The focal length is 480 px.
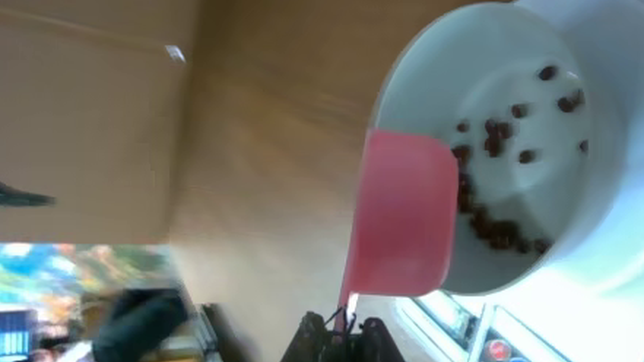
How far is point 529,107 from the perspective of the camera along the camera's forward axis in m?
0.213

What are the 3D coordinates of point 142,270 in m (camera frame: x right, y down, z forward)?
(-0.982, 0.492, 2.682)

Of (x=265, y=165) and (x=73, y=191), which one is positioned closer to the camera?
(x=265, y=165)

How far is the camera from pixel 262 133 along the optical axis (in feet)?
1.948

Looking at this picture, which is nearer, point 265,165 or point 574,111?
point 574,111

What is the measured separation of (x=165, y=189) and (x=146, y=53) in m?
0.275

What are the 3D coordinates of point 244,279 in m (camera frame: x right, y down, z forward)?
(-0.098, 0.125, 0.617)

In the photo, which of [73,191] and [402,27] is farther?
[73,191]

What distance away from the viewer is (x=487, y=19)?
0.193 meters

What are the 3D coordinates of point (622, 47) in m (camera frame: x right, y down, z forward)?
(0.120, -0.053, 0.179)

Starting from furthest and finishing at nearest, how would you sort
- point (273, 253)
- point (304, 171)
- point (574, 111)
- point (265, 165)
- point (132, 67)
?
point (132, 67)
point (265, 165)
point (273, 253)
point (304, 171)
point (574, 111)

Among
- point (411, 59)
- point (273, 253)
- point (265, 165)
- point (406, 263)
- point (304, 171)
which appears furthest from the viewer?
point (265, 165)

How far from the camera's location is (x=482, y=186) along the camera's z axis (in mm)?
234

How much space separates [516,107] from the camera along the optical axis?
8.63 inches

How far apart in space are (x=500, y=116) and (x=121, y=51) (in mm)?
812

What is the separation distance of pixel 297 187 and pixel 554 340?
324 millimetres

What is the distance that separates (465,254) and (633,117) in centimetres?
9.2

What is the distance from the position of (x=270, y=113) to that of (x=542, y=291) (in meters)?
0.413

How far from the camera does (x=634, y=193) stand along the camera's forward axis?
0.175m

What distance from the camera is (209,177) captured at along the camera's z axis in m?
0.772

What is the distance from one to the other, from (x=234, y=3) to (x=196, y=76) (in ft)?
0.643

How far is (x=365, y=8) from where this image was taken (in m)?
0.412

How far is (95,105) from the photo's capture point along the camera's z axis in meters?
0.886
